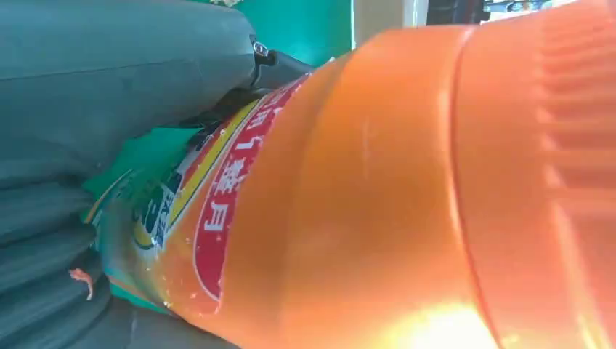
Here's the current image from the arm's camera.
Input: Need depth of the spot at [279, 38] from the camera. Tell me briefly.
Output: Looking through the camera, the spot at [279, 38] is about 522 mm away.
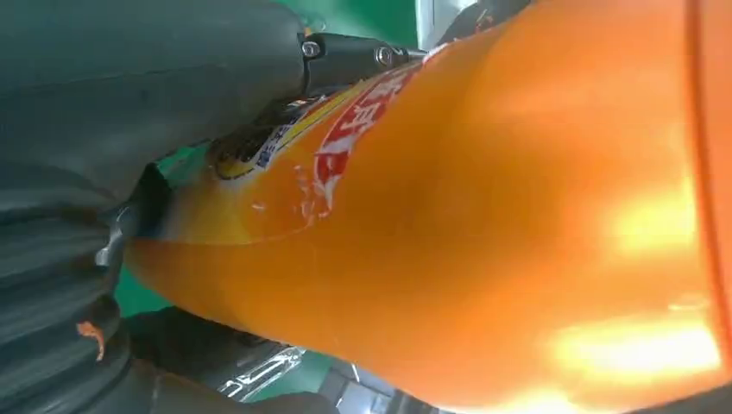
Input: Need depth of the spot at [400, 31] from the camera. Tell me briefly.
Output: Looking through the camera, the spot at [400, 31] is about 699 mm away.
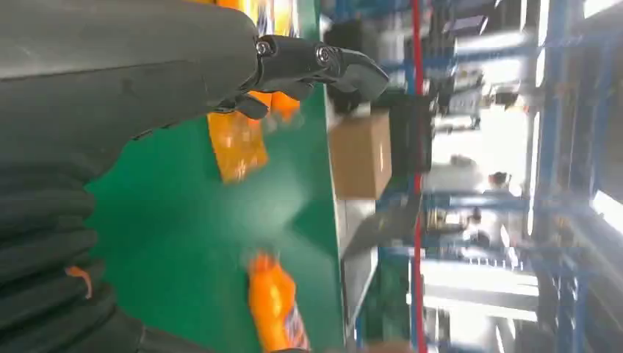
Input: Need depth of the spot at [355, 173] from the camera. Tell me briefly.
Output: Looking through the camera, the spot at [355, 173] is about 833 mm away.
